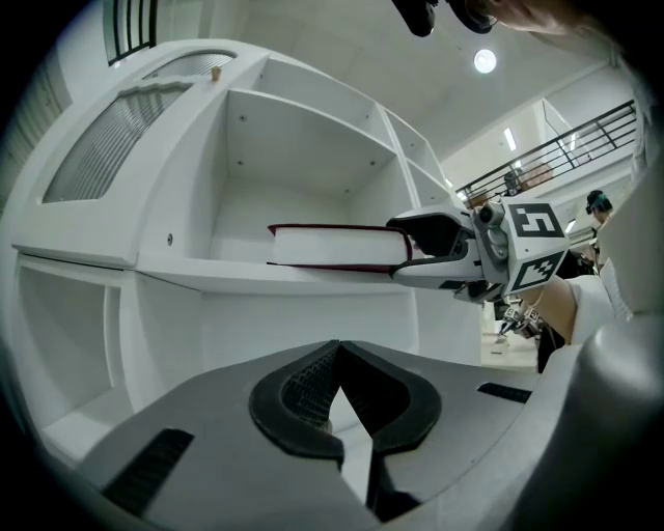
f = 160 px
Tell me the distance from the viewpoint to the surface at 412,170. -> 37.7 cm
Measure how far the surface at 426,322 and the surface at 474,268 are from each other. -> 51.1 cm
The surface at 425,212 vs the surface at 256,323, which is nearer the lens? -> the surface at 425,212
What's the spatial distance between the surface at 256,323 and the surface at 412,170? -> 56.3 cm
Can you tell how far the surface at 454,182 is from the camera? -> 343.5 cm
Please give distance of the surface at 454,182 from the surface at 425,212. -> 507.7 cm
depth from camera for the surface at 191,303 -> 21.1 cm
